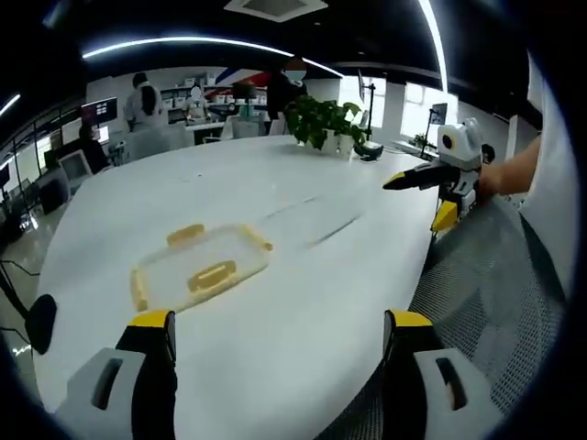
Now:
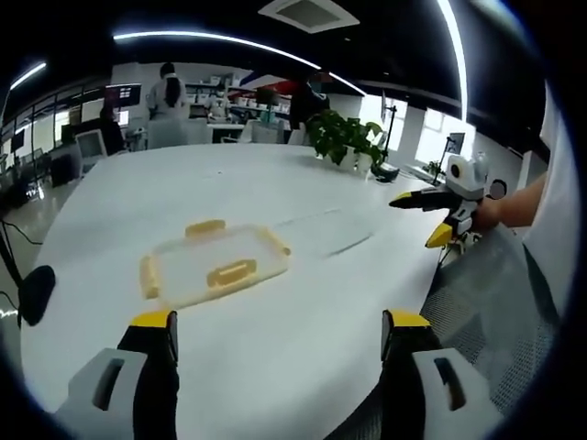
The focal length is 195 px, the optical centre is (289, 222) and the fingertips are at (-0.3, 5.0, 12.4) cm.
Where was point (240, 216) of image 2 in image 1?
[222, 217]
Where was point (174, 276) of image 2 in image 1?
[160, 286]
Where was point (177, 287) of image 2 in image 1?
[162, 297]
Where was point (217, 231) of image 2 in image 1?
[198, 236]
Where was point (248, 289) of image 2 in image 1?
[232, 288]
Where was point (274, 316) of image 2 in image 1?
[259, 314]
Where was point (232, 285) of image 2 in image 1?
[215, 287]
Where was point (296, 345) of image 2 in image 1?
[284, 341]
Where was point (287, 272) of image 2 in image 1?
[269, 267]
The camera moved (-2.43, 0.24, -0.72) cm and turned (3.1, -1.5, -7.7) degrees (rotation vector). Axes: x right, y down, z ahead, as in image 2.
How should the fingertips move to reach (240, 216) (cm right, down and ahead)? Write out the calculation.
In image 1: (222, 217)
Lens distortion: too large to triangulate
Depth by eye ≈ 35.4 cm
Right of the camera = (x − centre x) × depth ÷ focal length = (240 − 289) × 35.4 ÷ 195 = -8.9 cm
Down from the camera = (y − centre y) × depth ÷ focal length = (216 − 222) × 35.4 ÷ 195 = -1.1 cm
From the fingertips = (right, down, depth) − fingertips = (-8.9, -1.1, 35.4) − (-0.3, 5.0, 12.4) = (-8.6, -6.1, 23.0) cm
Between the fingers? no
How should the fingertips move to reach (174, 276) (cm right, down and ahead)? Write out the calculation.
In image 1: (160, 286)
Lens distortion: too large to triangulate
Depth by eye ≈ 20.5 cm
Right of the camera ≈ -14.2 cm
Down from the camera ≈ 6.8 cm
From the fingertips = (right, down, depth) − fingertips = (-14.2, 6.8, 20.5) − (-0.3, 5.0, 12.4) = (-13.9, 1.8, 8.1) cm
Between the fingers? no
